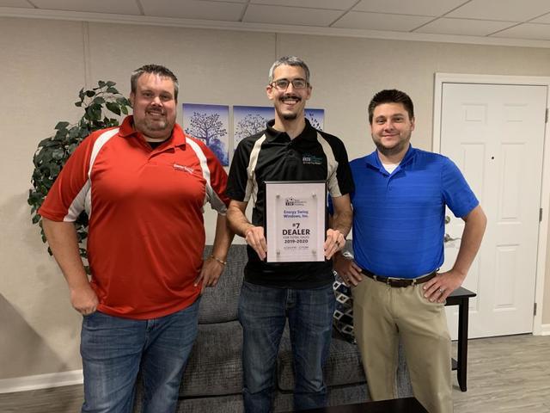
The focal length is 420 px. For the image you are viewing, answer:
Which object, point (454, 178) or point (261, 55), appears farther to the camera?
point (261, 55)

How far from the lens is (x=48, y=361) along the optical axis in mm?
2936

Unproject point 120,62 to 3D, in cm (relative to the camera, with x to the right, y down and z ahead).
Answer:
(-107, -100, 288)

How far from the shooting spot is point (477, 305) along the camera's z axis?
11.9 ft

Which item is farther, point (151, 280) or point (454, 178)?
point (454, 178)

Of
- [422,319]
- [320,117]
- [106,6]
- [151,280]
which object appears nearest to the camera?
[151,280]

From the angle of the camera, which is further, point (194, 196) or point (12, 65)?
point (12, 65)

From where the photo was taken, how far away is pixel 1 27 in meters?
2.71

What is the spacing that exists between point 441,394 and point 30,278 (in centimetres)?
267

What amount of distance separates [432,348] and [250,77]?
2.19 metres

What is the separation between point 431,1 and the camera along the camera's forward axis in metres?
2.55

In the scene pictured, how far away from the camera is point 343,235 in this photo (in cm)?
169

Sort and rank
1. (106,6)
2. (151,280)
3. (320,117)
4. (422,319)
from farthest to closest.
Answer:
(320,117)
(106,6)
(422,319)
(151,280)

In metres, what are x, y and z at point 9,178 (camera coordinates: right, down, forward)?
(-1.80, -0.19, 2.82)

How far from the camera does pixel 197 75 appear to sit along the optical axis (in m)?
3.00

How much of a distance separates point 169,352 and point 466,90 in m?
3.08

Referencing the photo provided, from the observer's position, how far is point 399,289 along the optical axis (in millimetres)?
1839

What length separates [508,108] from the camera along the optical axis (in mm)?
3500

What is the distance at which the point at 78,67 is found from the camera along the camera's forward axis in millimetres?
2832

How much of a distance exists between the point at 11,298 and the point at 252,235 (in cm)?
222

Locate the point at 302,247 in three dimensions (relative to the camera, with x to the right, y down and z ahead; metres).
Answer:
(0.11, 0.16, 1.60)

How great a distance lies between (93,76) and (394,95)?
2.09 meters

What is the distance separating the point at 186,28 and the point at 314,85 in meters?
1.02
